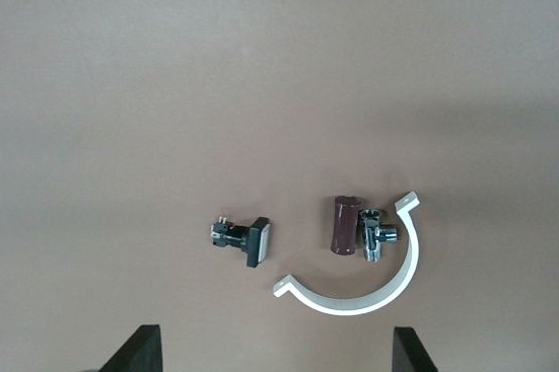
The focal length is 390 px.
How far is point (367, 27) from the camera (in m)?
0.382
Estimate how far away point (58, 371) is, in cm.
55.1
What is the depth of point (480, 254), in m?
0.454
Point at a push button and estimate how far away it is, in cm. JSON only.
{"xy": [249, 240], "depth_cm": 43.2}
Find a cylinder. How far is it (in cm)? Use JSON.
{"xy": [340, 225], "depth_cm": 42.5}
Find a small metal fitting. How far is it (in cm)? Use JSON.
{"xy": [372, 235], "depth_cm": 43.4}
